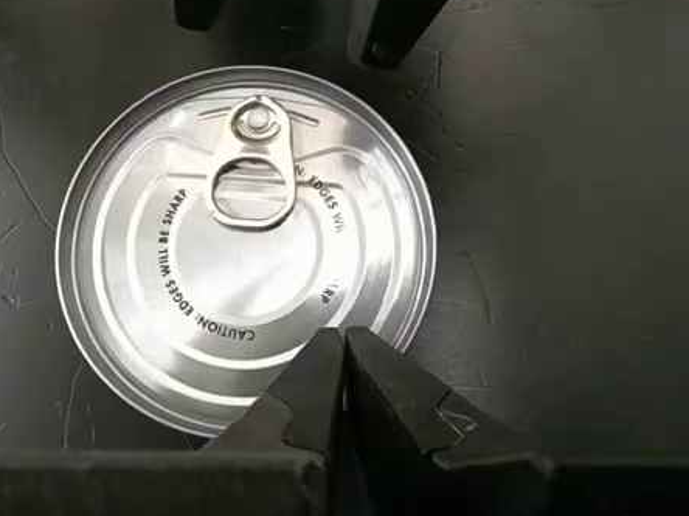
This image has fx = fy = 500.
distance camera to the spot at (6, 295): 146 mm
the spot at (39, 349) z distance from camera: 141 mm
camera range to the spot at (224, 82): 158 mm
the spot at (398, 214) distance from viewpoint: 145 mm
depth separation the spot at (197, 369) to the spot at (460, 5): 38 mm
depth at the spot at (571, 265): 144 mm
